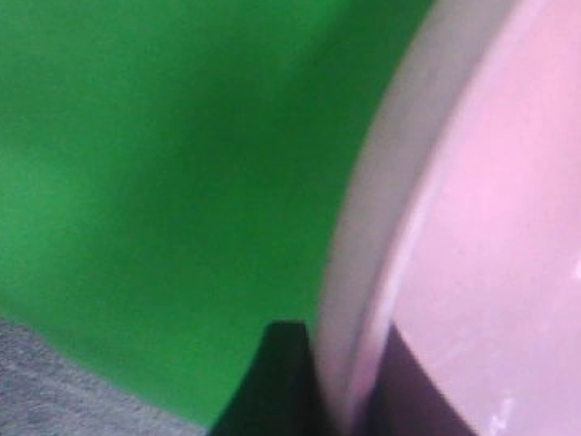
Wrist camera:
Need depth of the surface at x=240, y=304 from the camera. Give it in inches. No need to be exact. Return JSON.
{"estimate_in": 8}
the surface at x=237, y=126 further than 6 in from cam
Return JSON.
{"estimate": true}
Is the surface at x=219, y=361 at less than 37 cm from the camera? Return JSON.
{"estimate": true}
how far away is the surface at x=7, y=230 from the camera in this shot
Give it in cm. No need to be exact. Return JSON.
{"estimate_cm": 19}
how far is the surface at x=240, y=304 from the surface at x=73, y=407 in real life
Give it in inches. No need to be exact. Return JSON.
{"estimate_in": 33}
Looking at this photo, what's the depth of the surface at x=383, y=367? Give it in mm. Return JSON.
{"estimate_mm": 103}
